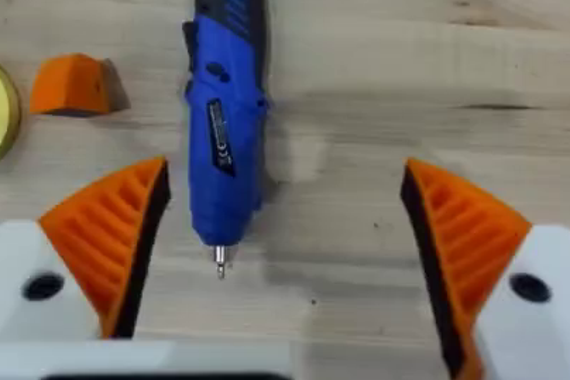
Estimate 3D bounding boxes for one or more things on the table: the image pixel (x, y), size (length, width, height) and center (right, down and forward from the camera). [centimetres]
1. small orange plastic block: [74, 85]; [4.0, 2.7, 8.7]; [-13.3, -6.5, 32.3] cm

